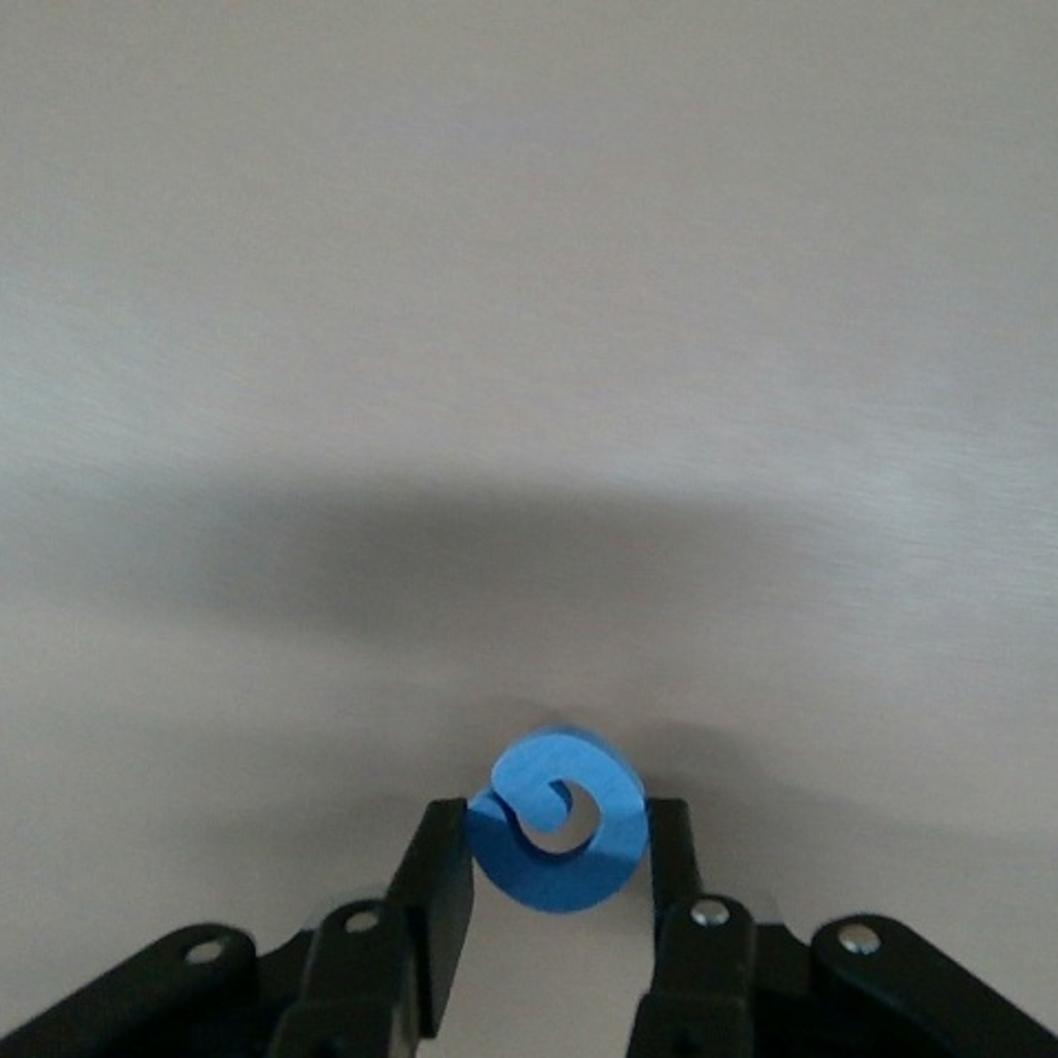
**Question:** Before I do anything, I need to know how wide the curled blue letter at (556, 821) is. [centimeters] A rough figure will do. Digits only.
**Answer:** 3

